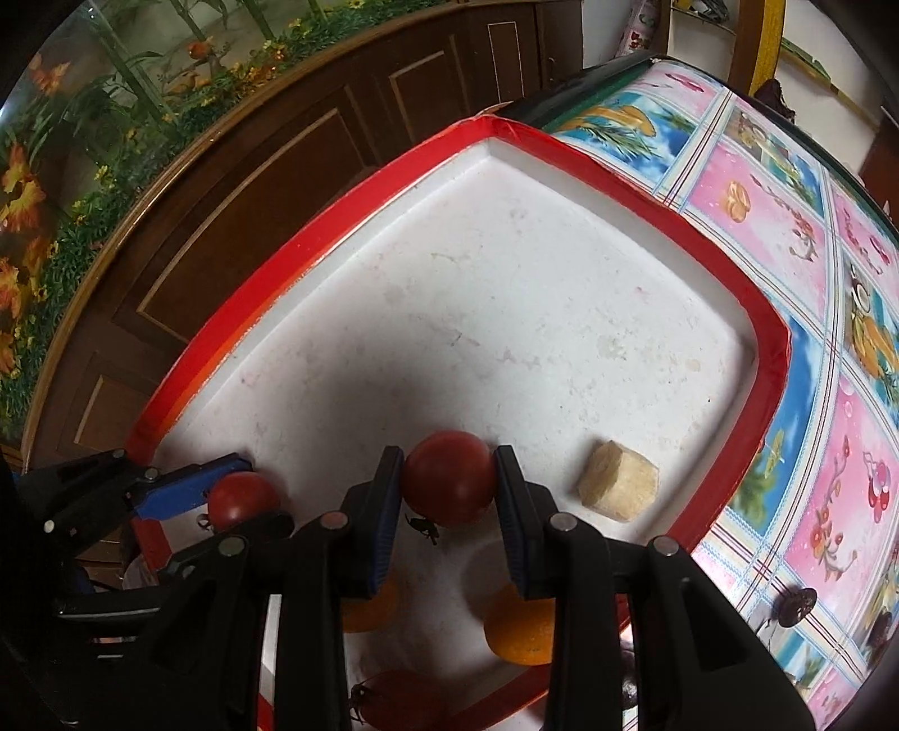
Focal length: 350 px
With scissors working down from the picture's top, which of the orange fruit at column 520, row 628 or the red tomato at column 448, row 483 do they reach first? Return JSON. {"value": "the red tomato"}
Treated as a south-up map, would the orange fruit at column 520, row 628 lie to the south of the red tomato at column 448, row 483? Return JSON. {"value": "no"}
